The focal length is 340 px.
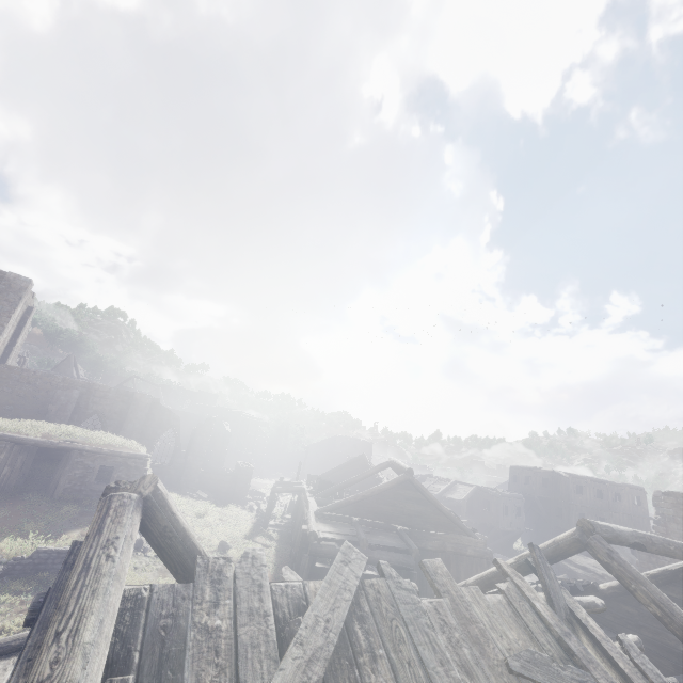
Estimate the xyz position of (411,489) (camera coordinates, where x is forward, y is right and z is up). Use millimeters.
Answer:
(17453, 3572, -7554)

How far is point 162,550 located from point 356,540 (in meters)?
12.5

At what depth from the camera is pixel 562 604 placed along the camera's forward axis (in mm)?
5293

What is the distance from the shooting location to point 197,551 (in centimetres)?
444

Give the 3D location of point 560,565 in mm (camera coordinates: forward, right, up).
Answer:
(27297, 17530, -17871)

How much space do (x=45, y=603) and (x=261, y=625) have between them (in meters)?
1.85

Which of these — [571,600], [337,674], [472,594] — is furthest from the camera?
[571,600]

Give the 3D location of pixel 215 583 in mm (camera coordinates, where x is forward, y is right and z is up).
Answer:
(3543, -1312, -2508)

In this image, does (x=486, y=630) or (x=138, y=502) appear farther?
(x=486, y=630)

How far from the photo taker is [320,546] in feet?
46.4

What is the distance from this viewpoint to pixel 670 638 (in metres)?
9.22

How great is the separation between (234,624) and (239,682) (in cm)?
49

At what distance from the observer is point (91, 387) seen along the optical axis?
2528cm

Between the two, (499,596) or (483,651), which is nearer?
(483,651)

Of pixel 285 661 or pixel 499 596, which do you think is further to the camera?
pixel 499 596

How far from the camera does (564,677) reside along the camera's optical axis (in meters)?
4.07

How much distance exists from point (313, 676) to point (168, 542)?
221 cm

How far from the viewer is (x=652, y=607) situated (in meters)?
6.35

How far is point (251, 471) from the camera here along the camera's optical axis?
31344 millimetres

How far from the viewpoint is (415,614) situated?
4133 mm

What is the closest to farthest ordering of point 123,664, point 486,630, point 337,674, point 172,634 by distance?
1. point 123,664
2. point 172,634
3. point 337,674
4. point 486,630

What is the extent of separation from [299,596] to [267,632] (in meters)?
0.56

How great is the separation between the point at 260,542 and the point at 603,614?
1739cm
